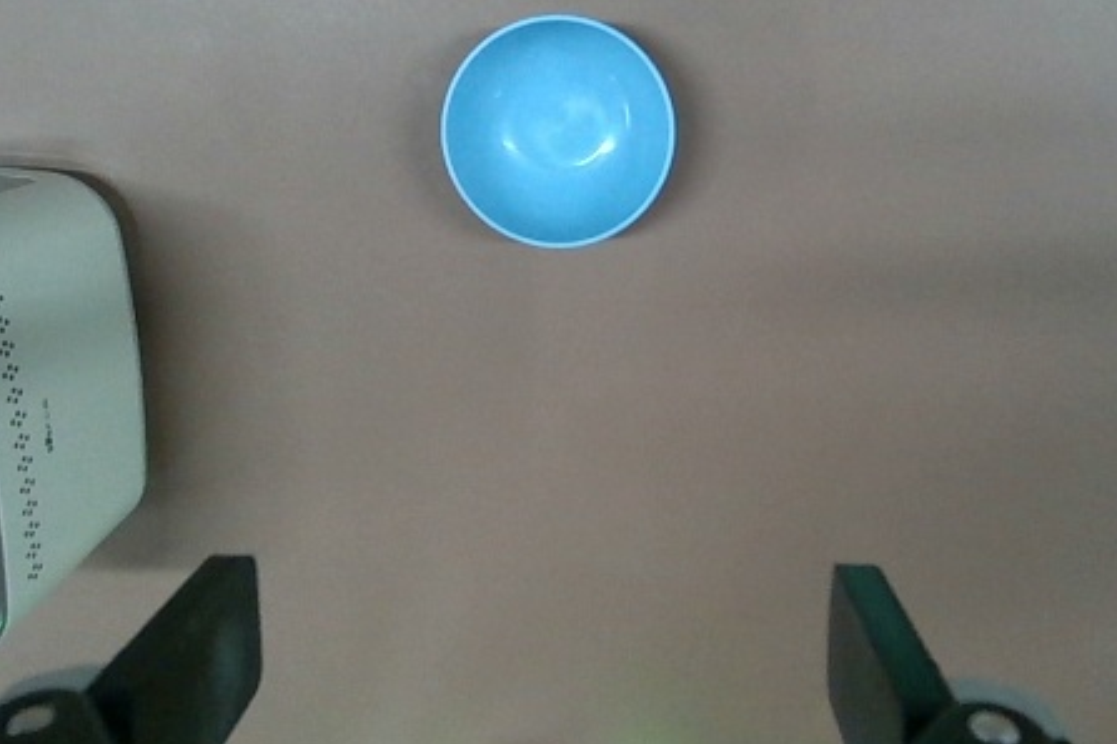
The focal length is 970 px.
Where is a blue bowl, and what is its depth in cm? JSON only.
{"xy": [557, 111], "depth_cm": 60.8}
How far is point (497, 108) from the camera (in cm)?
59.2
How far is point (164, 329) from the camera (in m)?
0.657
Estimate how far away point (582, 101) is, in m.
0.604
